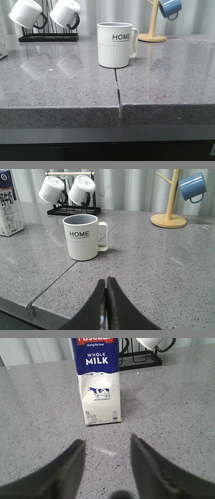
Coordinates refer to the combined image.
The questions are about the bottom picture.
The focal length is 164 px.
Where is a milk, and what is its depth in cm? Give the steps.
Location: (98, 382)
Edges: (78, 381), (119, 380)
Span in the image = √((119 − 78)² + (381 − 380)²) = 41 px
Physical span ≈ 7.0 cm
Depth = focal length × physical span ÷ span in the image = 164 × 7.0 ÷ 41 = 28.0 cm
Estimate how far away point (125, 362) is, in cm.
59.3
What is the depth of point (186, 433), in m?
0.297
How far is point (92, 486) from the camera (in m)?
0.235
